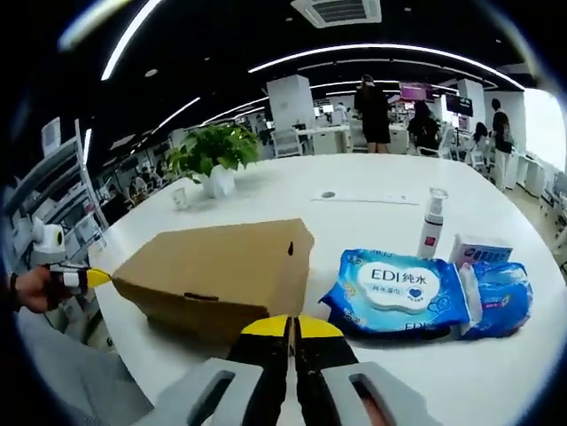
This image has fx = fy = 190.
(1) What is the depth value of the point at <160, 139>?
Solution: 457.0 centimetres
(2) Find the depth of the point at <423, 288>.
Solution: 17.4 centimetres
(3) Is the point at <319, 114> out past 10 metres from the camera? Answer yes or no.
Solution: no
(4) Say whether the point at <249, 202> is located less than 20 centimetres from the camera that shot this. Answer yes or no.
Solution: no
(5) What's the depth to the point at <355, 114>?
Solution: 228.8 centimetres
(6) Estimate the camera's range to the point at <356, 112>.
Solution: 224.3 centimetres
